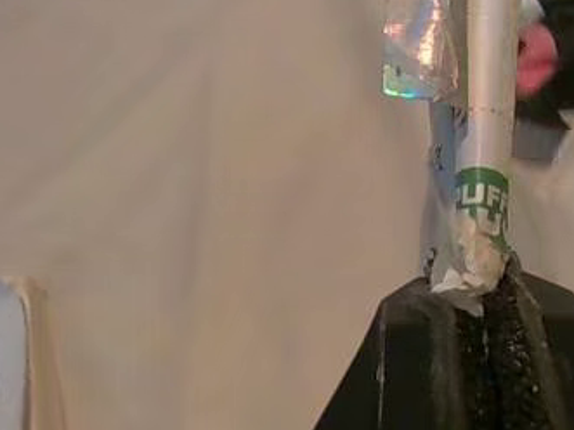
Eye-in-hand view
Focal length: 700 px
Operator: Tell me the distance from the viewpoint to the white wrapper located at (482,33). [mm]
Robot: 96
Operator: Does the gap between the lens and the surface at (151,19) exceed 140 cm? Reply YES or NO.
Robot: NO
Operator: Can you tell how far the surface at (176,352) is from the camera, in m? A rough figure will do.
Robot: 0.33
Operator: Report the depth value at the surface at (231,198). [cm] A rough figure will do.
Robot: 38
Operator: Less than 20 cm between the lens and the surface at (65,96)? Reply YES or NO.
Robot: NO
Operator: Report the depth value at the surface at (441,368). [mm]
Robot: 67
